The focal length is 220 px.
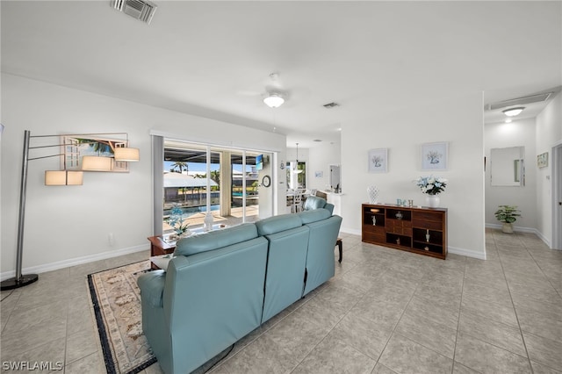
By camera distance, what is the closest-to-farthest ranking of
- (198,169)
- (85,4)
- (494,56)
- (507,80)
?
(85,4) → (494,56) → (507,80) → (198,169)

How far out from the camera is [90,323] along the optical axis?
2057mm

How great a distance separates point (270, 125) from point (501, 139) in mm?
5833

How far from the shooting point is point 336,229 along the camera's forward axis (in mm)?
2701

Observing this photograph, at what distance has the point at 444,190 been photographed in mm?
3961

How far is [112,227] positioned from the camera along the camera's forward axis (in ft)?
12.3

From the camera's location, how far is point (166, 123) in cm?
438

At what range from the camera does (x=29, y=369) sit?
1567 millimetres

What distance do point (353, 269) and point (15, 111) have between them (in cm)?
527

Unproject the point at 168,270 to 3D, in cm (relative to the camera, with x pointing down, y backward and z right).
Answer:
(52, -135, -70)

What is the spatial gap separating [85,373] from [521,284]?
455cm

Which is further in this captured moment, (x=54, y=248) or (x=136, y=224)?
(x=136, y=224)

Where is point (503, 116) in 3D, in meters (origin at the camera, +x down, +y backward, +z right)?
(-1.57, -4.80, 4.95)

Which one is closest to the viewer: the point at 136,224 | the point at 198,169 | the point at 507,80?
the point at 507,80

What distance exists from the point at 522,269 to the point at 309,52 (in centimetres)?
424

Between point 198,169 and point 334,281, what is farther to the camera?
point 198,169

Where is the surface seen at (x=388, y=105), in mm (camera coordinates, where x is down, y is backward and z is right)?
(-1590, -4227, 2106)

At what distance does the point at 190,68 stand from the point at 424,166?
14.2ft

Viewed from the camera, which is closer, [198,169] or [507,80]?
[507,80]

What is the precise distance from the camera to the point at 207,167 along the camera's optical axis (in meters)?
5.41

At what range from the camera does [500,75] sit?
296 cm

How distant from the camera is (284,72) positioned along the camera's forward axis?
289cm

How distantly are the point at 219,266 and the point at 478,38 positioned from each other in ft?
10.8
